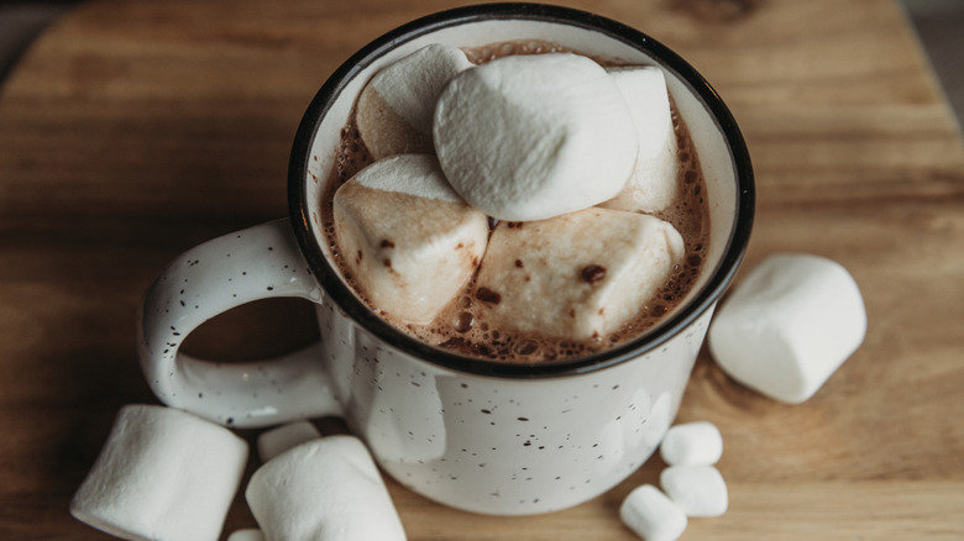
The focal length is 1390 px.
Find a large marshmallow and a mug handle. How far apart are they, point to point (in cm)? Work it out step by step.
Large marshmallow: pixel (575, 272), depth ≈ 25.9 cm
Mug handle: pixel (216, 295), depth ≈ 26.7 cm
Difference in the image plane ≈ 6.9 cm
Depth difference = 26.7 − 25.9 = 0.8 cm
Total distance = √(difference in the image plane² + depth difference²) = √(6.9² + 0.8²) = 6.9 cm
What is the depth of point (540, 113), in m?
0.257
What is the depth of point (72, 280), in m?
0.343
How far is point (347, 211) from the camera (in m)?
0.266
